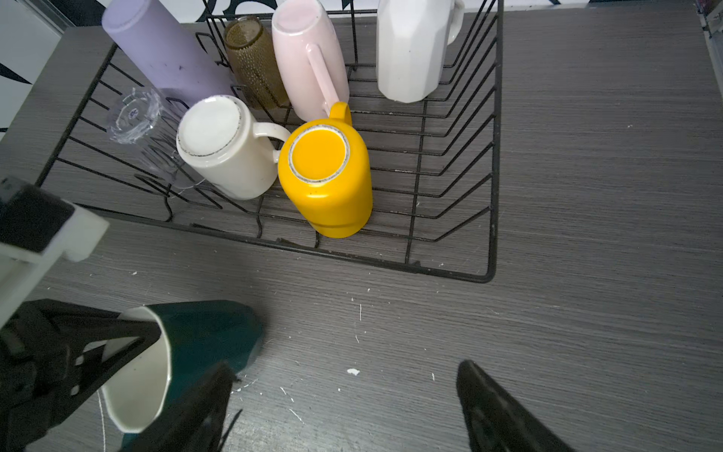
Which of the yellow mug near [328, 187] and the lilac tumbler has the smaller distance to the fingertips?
the yellow mug
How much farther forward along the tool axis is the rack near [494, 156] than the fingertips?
5.2 inches
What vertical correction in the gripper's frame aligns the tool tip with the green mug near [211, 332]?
down: 3.6 inches
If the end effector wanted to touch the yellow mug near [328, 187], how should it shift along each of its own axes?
left: 0.4 inches, then up: 1.0 inches, then forward: 5.1 inches
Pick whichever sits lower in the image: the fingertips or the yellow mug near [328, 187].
the fingertips
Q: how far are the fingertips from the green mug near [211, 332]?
7.1 inches
